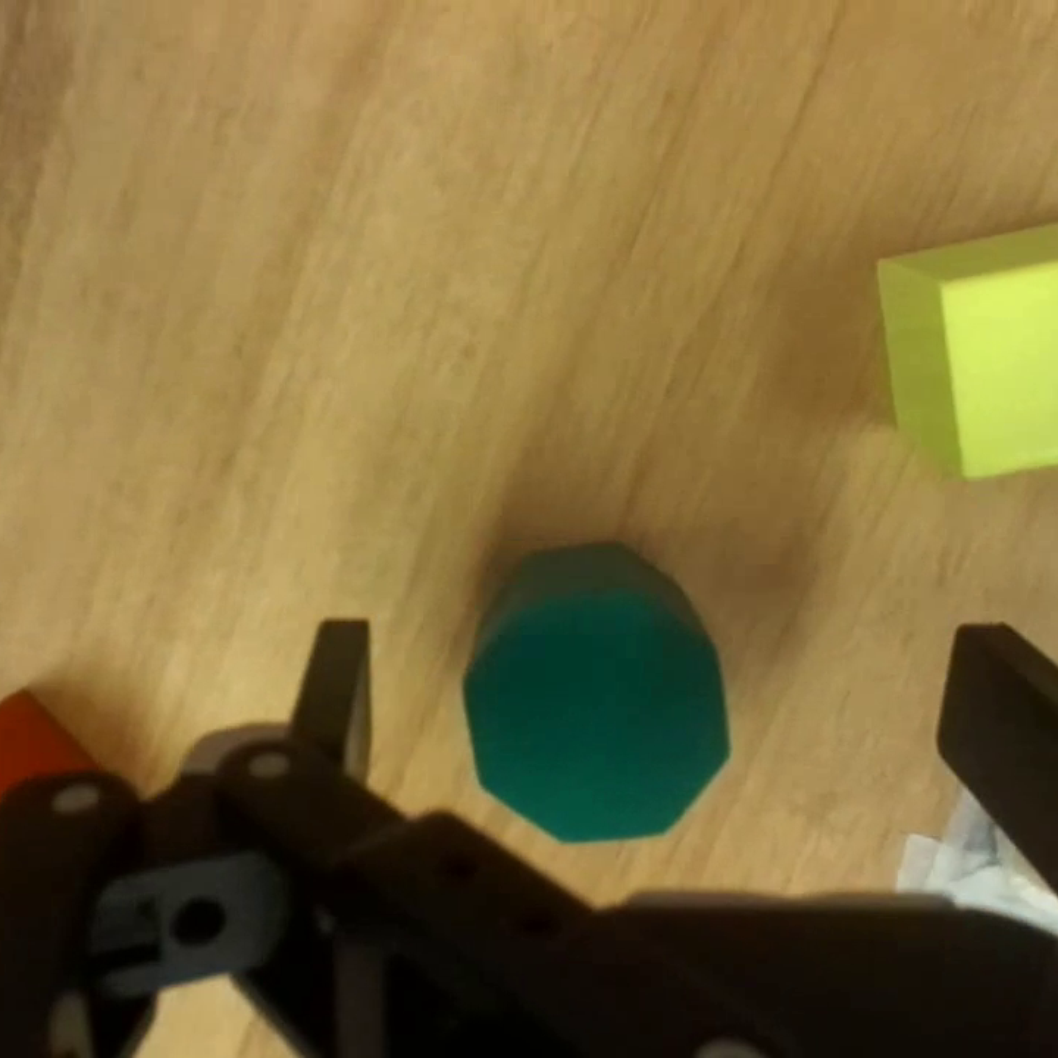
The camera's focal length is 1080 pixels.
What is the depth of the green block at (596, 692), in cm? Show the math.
True size ≈ 3.6 cm
Edges: (464, 709), (722, 677)
Size in pixels = √((722 − 464)² + (709 − 677)²) = 260 px
Depth = focal length × true size ÷ size in pixels = 1080 × 3.6 ÷ 260 = 15.0 cm
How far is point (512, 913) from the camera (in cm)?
8.6
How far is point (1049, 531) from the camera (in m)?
0.181
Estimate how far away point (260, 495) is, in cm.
19.1
